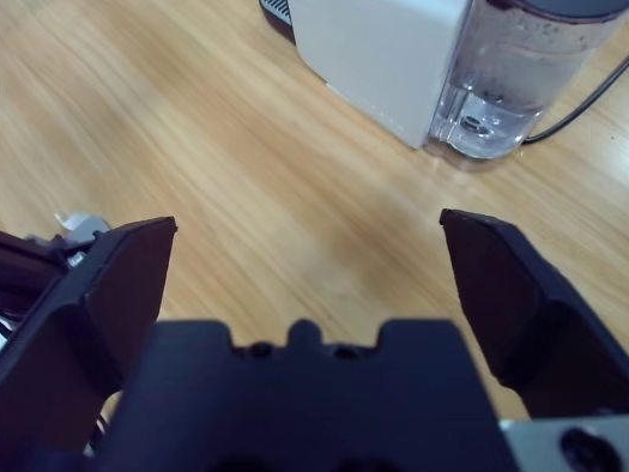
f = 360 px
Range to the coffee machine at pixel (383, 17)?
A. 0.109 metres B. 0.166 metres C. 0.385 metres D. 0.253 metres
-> D. 0.253 metres
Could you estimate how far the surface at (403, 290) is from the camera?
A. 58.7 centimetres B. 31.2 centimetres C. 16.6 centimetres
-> B. 31.2 centimetres
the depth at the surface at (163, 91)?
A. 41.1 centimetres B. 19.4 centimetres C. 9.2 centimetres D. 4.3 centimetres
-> A. 41.1 centimetres
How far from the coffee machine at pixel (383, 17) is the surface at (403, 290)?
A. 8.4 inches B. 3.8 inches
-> A. 8.4 inches
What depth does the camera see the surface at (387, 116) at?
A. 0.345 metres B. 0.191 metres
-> A. 0.345 metres
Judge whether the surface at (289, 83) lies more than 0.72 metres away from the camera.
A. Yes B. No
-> B. No
